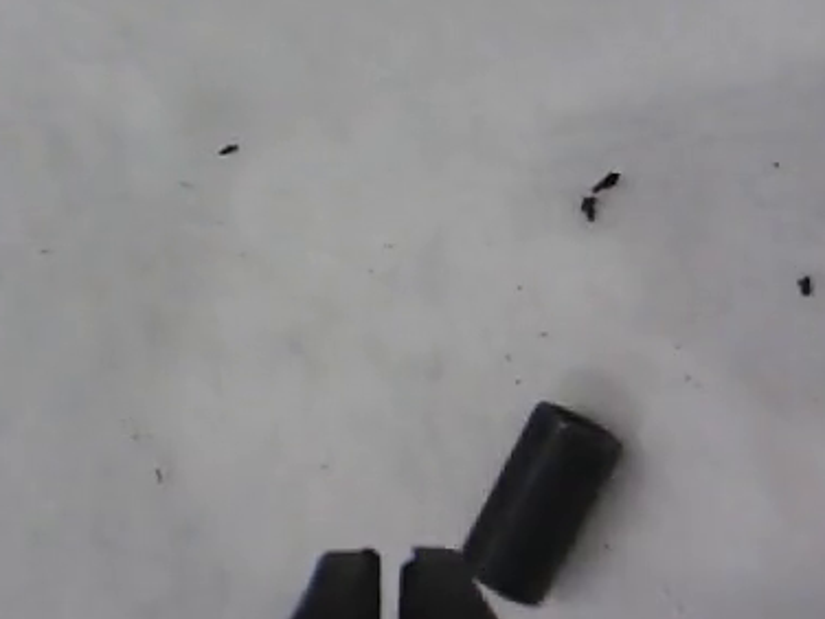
The true length of the sleeve at 545,501, not its pixel size, is 1.4 inches.
Side to side, the width of the sleeve at 545,501 is about 0.7 inches.
The depth of the sleeve at 545,501 is 7.7 inches.
